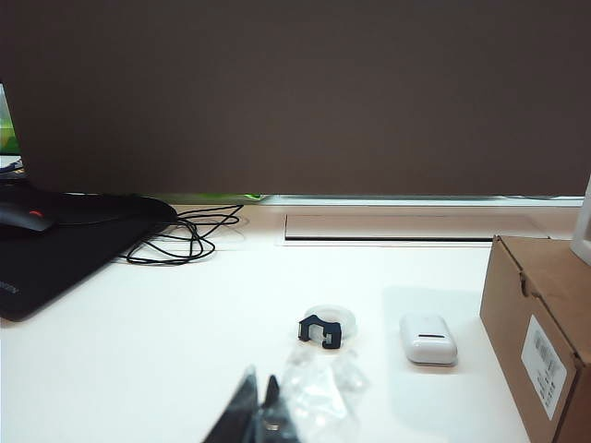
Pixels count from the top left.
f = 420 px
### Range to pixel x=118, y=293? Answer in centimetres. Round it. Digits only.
47

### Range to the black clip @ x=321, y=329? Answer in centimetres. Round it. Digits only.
38

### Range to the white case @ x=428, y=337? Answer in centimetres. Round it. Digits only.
36

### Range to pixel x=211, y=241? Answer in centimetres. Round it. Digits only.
58

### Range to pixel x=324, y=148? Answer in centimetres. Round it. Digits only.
68

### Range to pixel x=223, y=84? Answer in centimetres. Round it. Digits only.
64

